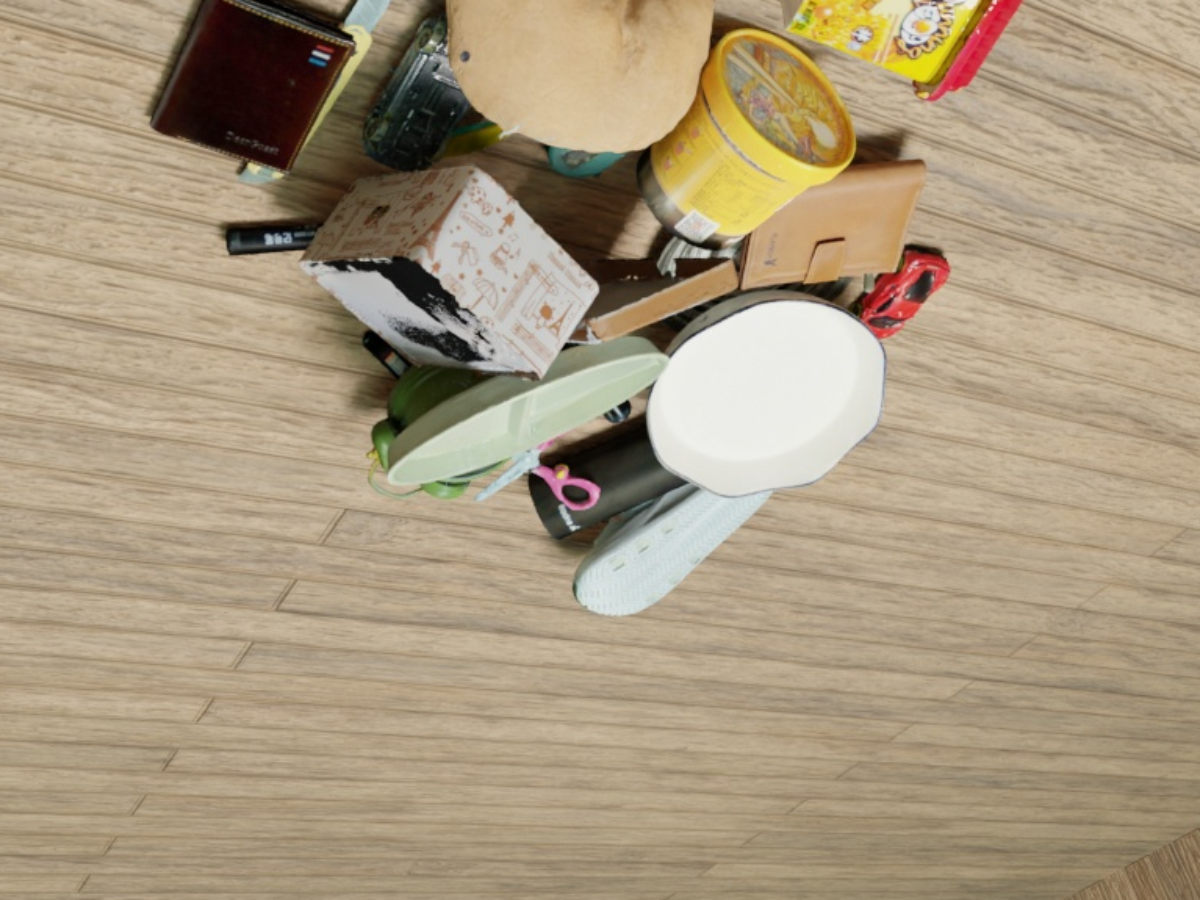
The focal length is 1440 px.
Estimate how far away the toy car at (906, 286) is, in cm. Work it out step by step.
Endpoints: (865, 325), (939, 251)
True span ≈ 9.0 cm
Apparent span = √((939 - 865)² + (325 - 251)²) = 105 px
Depth = focal length · true span / apparent span = 1440 · 9.0 / 105 = 123.4 cm
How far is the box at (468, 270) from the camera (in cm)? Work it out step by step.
Endpoints: (352, 187), (551, 365)
True span ≈ 18.5 cm
Apparent span = √((551 - 352)² + (365 - 187)²) = 267 px
Depth = focal length · true span / apparent span = 1440 · 18.5 / 267 = 99.8 cm
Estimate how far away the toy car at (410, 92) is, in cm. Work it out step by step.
Endpoints: (445, 19), (365, 153)
True span ≈ 10.2 cm
Apparent span = √((445 - 365)² + (153 - 19)²) = 156 px
Depth = focal length · true span / apparent span = 1440 · 10.2 / 156 = 94.2 cm
